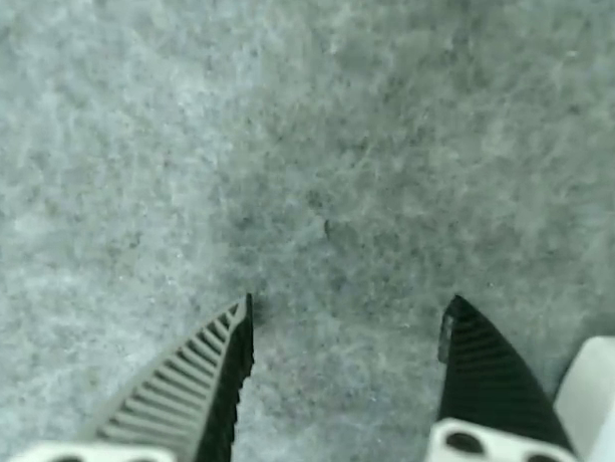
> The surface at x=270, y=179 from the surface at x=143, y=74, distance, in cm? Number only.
3.7
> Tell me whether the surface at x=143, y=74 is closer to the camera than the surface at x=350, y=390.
yes
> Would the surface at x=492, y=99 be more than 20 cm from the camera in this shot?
no
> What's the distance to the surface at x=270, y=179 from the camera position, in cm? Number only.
11.2
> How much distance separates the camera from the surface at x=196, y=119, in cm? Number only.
10.7
